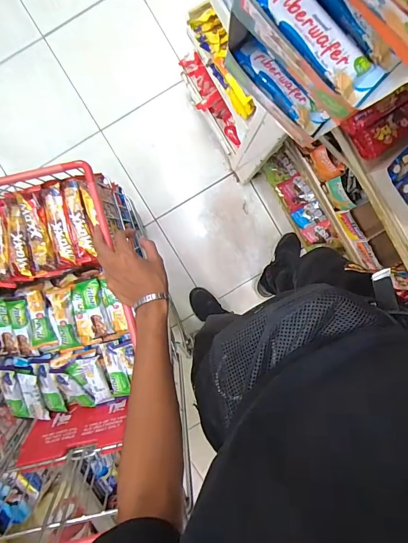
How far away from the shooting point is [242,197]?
4.239 feet

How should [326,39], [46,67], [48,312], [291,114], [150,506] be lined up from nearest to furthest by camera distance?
[326,39]
[150,506]
[291,114]
[48,312]
[46,67]

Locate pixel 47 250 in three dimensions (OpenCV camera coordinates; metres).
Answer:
(-0.296, -0.039, 0.633)

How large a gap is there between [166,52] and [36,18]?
1.588ft

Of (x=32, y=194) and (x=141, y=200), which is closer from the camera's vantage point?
(x=32, y=194)

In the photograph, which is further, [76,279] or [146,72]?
[146,72]

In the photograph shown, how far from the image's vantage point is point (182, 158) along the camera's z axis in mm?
1468

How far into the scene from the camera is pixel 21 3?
1196 mm

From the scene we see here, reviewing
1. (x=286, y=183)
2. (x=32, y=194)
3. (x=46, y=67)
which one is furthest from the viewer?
(x=46, y=67)

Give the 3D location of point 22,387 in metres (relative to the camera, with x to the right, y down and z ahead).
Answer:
(-0.377, 0.240, 0.692)

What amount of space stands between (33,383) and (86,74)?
115.4 cm

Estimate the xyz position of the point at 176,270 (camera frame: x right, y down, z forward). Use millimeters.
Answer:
(-105, -3, 1293)

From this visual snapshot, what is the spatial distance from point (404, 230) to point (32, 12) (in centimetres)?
145.0

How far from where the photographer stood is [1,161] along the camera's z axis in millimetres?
1282

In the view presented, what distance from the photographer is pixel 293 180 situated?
1.103 meters

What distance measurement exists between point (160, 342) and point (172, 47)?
1261 mm

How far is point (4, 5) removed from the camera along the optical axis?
119.8 centimetres

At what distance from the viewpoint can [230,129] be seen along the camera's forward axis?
1.057 metres

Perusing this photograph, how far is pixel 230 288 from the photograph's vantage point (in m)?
1.305

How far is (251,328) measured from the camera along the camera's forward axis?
1.270 ft

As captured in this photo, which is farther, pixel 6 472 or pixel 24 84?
pixel 24 84

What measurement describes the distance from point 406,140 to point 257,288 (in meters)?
0.719

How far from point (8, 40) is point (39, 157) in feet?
1.431
